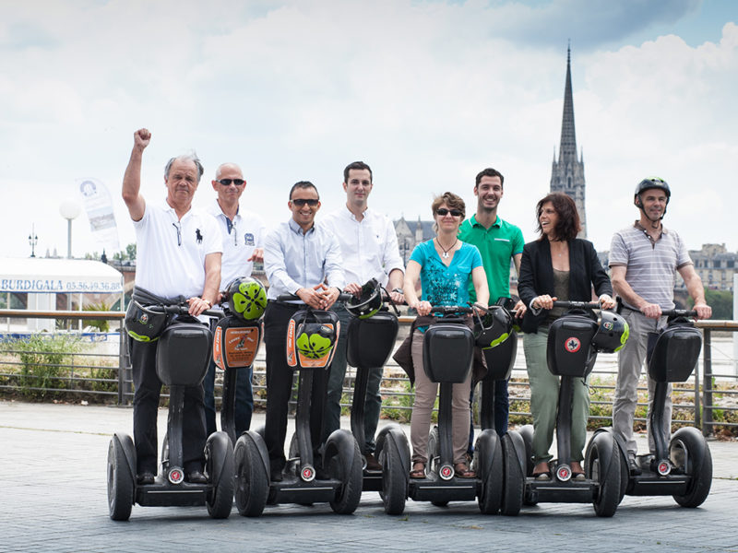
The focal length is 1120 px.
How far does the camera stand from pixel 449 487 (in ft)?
20.0

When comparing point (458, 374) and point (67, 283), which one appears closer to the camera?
point (458, 374)

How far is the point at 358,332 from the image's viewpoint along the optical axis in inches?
251

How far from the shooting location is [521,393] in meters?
12.4

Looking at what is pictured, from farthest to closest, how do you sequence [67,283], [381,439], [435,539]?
[67,283] > [381,439] > [435,539]

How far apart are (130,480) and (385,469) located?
4.56 ft

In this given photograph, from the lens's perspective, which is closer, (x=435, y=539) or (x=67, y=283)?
(x=435, y=539)

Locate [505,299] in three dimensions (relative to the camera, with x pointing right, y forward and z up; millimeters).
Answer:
(845, 6902, -139)

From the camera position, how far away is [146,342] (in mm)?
5863

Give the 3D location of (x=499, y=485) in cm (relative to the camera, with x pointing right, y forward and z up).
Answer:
(71, 609, -114)

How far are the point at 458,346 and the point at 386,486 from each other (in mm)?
892

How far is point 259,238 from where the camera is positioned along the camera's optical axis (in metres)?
7.39

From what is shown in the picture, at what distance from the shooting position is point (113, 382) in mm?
13328

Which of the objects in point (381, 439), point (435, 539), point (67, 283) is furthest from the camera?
point (67, 283)

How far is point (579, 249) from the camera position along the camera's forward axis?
656 cm

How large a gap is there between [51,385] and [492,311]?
888 centimetres

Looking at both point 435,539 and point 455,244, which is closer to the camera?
point 435,539

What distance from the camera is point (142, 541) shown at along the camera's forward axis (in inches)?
206

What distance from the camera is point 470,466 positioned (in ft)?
22.2

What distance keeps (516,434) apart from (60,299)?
34.6 metres

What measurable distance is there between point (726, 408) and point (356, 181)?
4585 mm

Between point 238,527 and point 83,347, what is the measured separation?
30.3 ft

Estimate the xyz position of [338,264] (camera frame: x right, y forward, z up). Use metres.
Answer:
(-0.18, 6.50, 0.07)
